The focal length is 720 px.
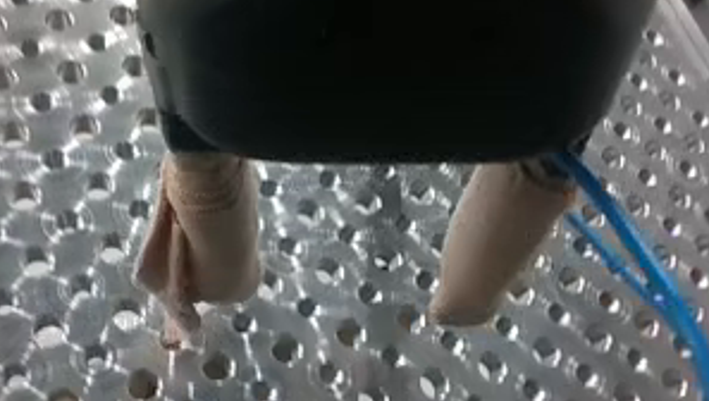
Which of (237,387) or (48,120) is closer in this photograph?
(237,387)

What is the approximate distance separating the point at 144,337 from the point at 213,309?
21 millimetres

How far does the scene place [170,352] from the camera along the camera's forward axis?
7.59 inches

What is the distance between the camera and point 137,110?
0.737 feet

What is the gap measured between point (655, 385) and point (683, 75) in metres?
0.138

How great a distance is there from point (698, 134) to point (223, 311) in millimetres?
202

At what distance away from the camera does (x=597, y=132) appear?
0.278 meters

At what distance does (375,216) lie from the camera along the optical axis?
0.233 metres

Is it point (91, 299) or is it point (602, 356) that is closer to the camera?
point (91, 299)

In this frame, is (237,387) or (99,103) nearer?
(237,387)

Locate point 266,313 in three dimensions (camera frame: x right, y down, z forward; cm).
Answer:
(-2.5, 3.3, 20.6)

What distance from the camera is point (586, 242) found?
0.253m

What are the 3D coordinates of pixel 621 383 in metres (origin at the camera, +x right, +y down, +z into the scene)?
(0.084, 0.057, 0.231)

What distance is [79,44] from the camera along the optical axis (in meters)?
0.229

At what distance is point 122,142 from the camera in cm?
21.8

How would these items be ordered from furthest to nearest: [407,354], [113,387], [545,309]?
[545,309] > [407,354] > [113,387]

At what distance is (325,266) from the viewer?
0.220 meters

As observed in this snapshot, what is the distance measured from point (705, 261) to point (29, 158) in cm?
22.8

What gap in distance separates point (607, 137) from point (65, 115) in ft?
0.628

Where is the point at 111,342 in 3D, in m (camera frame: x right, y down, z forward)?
(-0.065, 0.038, 0.190)

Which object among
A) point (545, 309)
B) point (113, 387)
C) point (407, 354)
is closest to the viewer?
point (113, 387)

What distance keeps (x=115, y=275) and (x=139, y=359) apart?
0.98 inches

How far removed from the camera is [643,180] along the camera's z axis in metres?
0.278
